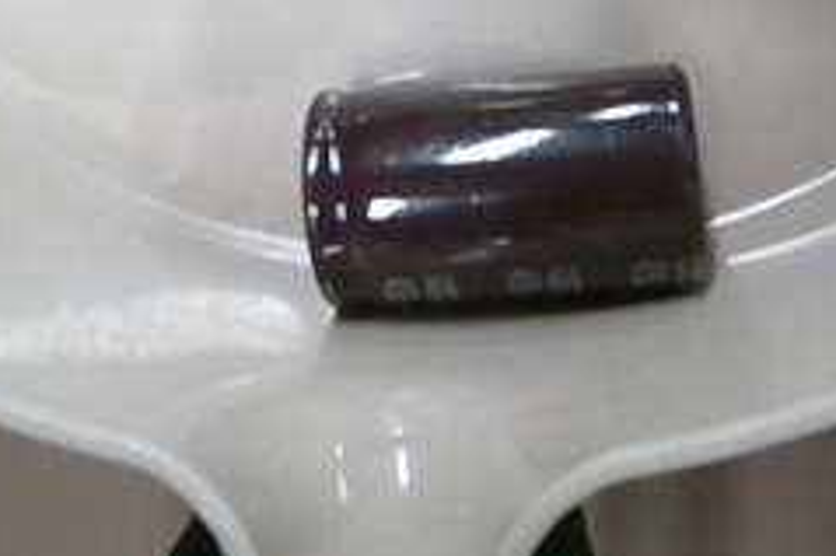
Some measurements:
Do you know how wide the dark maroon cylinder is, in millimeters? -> 30 millimeters
